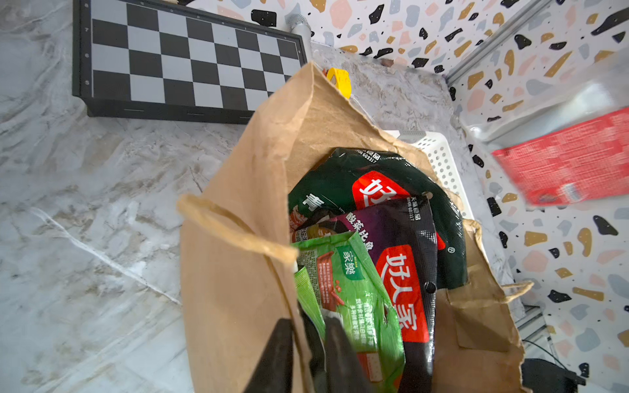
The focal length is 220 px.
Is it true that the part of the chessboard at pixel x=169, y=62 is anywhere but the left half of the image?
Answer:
No
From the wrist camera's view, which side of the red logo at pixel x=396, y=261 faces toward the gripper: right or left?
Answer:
Left
